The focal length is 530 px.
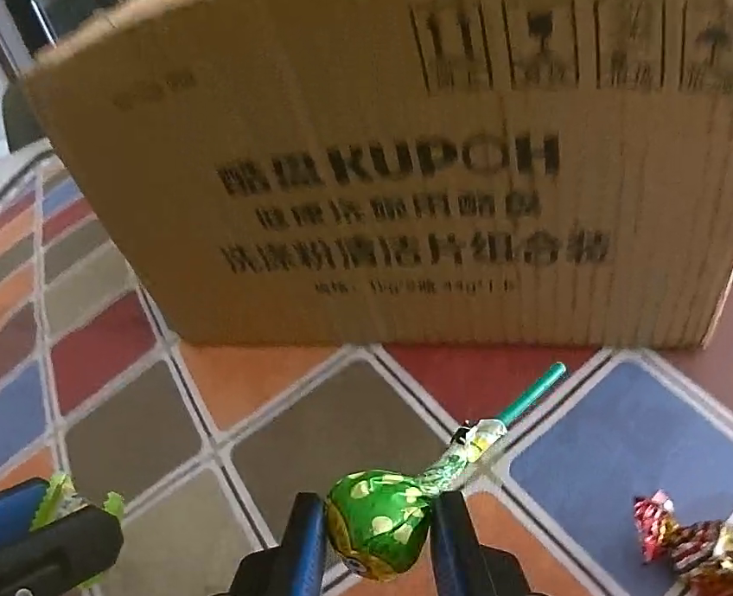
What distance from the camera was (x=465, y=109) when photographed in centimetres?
12.9

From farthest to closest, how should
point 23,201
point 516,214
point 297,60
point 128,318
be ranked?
point 23,201
point 128,318
point 516,214
point 297,60

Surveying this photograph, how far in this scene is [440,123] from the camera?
0.441 feet

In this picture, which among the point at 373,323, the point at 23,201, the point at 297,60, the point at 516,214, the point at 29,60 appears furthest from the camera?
the point at 29,60

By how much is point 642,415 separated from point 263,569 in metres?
0.14

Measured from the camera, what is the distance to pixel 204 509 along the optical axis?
0.18 meters

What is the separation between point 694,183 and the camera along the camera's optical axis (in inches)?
4.93

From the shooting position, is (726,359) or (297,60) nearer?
(297,60)

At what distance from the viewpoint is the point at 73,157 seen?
0.550 feet

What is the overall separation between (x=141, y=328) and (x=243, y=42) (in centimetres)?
19.0

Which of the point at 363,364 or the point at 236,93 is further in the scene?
the point at 363,364

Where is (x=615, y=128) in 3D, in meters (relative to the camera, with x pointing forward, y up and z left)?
(0.121, 0.045, -0.063)

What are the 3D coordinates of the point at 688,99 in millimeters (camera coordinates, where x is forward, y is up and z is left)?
(108, 52, -78)

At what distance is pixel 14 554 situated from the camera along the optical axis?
94 millimetres

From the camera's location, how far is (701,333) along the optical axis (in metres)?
0.17

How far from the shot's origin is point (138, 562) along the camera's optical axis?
0.17 meters

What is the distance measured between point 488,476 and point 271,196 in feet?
0.37

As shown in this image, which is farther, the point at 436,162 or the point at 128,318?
the point at 128,318

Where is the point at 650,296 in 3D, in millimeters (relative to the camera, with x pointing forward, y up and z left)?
(160, 3, -94)

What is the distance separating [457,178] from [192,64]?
3.20 inches

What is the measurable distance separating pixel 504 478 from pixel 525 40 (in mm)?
130

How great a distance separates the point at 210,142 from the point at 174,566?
0.476ft

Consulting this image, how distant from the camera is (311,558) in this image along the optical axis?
8.7 cm
